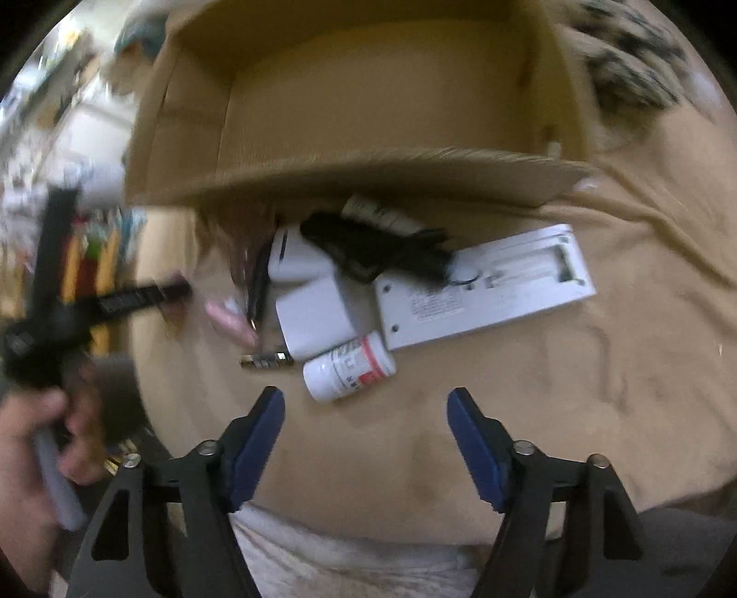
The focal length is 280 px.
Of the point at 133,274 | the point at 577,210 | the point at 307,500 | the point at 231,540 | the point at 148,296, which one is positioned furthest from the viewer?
the point at 133,274

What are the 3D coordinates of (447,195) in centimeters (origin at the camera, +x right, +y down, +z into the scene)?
(4.5, -6.9, 14.3)

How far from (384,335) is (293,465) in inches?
4.55

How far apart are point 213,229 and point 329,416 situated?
0.188m

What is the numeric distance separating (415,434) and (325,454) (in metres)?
0.063

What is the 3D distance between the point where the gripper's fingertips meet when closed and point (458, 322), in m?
0.060

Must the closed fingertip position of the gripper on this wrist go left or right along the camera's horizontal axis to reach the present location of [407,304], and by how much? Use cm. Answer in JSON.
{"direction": "right", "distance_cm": 2.1}

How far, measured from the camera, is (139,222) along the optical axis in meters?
0.296

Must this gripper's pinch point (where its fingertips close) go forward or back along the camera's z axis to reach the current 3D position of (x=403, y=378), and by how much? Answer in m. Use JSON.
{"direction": "forward", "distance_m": 0.032}

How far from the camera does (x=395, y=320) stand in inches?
6.02

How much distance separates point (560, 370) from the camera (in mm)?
132

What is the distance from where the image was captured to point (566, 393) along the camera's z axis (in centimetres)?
12.9

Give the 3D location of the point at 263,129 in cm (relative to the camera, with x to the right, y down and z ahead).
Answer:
(-9.3, -17.0, 20.0)

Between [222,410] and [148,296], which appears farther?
[222,410]

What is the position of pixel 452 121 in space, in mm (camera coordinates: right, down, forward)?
(58, -134, 151)

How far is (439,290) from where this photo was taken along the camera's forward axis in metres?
0.146

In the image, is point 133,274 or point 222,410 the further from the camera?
point 133,274

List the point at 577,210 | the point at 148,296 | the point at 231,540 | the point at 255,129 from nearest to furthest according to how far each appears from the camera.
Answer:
1. the point at 231,540
2. the point at 577,210
3. the point at 148,296
4. the point at 255,129

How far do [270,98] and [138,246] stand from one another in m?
0.266

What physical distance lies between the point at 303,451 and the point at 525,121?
27.4 cm

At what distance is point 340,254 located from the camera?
0.160 metres

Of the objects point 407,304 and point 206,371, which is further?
point 206,371

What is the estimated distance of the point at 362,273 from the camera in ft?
0.513

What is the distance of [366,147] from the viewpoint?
0.174m

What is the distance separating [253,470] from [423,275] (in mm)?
117

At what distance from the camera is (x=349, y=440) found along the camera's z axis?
0.168 meters

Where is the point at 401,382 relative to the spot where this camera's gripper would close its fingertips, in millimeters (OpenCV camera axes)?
(19, 0, 32)
